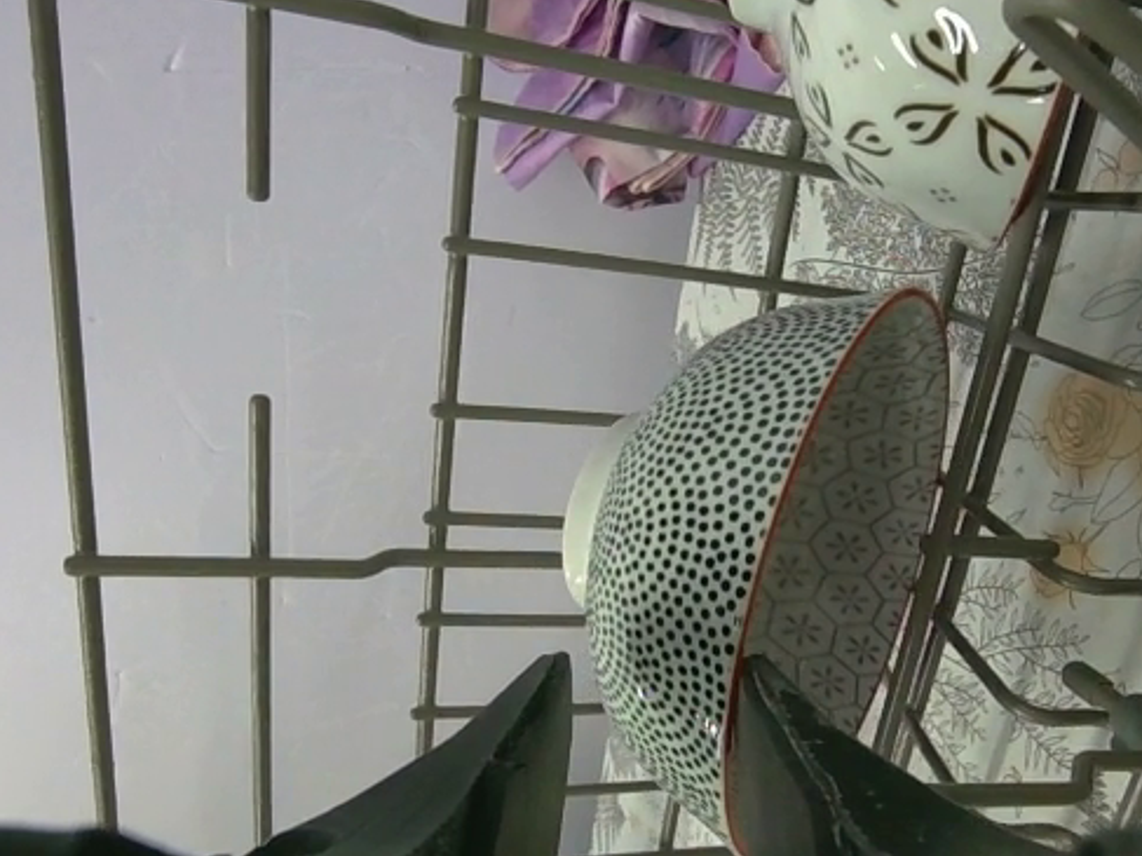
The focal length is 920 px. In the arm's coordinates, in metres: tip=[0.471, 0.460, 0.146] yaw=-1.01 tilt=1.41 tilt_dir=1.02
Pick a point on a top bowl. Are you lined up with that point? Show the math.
Top bowl: at (927, 106)
Spot straight below the gripper: (653, 667)
Error right in the image ~ 0.040 m
Error up in the image ~ 0.084 m
Image right, in the arm's axes = (cos(yaw), sin(yaw)) = (cos(-1.01), sin(-1.01)) = (0.532, -0.847)
Image up, in the arm's axes = (-sin(yaw), cos(yaw)) = (0.847, 0.532)
Move = error right * image right + error up * image up = 0.040 * (0.532, -0.847) + 0.084 * (0.847, 0.532) = (0.092, 0.011) m
New position = tip + move = (0.471, 0.460) + (0.092, 0.011) = (0.563, 0.471) m
Distance to move = sqrt(0.092**2 + 0.011**2) = 0.093 m
Lined up (within 0.02 m)? 0.093 >= 0.02, so no
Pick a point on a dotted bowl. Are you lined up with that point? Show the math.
Dotted bowl: at (760, 519)
Spot straight below the gripper: (653, 667)
Error right in the image ~ 0.027 m
Error up in the image ~ 0.018 m
Image right, in the arm's axes = (cos(yaw), sin(yaw)) = (cos(-1.01), sin(-1.01)) = (0.532, -0.847)
Image up, in the arm's axes = (-sin(yaw), cos(yaw)) = (0.847, 0.532)
Move = error right * image right + error up * image up = 0.027 * (0.532, -0.847) + 0.018 * (0.847, 0.532) = (0.030, -0.013) m
New position = tip + move = (0.471, 0.460) + (0.030, -0.013) = (0.501, 0.447) m
Distance to move = sqrt(0.030**2 + (-0.013)**2) = 0.033 m
Lined up (within 0.02 m)? 0.033 >= 0.02, so no
